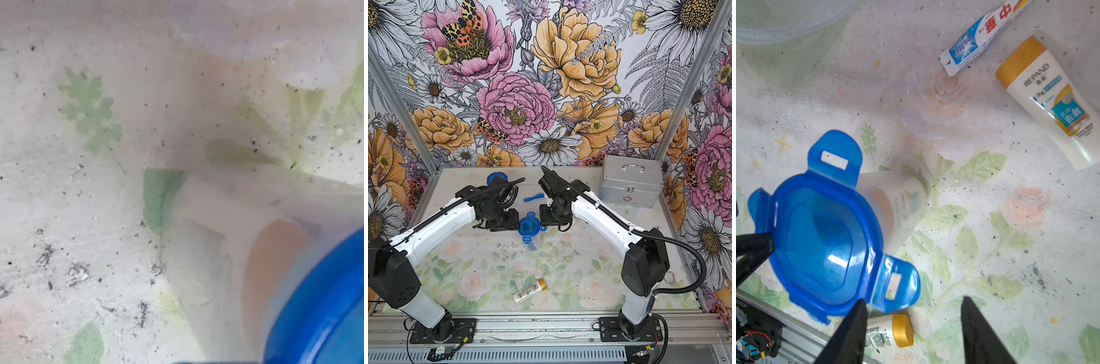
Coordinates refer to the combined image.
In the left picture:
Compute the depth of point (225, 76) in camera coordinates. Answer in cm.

22.9

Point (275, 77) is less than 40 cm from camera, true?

yes

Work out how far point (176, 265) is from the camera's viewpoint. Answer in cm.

23.1

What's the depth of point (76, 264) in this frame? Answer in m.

0.222

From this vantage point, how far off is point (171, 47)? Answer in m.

0.222

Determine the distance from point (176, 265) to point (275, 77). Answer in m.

0.094

